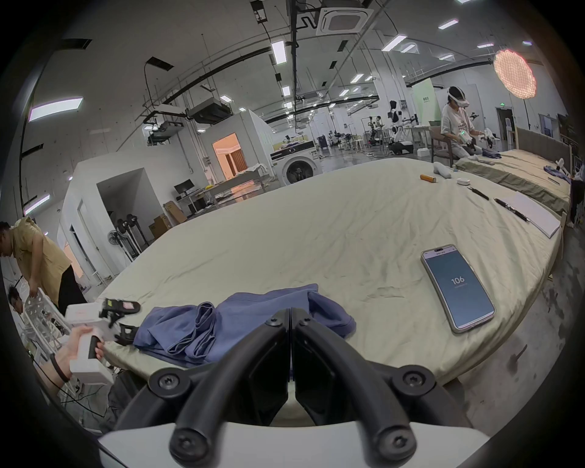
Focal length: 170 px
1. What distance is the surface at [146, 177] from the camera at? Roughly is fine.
409 centimeters.
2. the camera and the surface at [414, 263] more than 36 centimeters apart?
No.
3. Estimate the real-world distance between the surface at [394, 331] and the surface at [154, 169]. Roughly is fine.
680 centimeters.
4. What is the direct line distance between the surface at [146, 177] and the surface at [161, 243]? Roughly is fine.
526 centimeters.
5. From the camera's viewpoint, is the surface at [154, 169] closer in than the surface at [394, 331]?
No.
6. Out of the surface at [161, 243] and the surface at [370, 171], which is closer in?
The surface at [370, 171].
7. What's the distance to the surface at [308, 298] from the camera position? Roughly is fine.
19 centimeters.
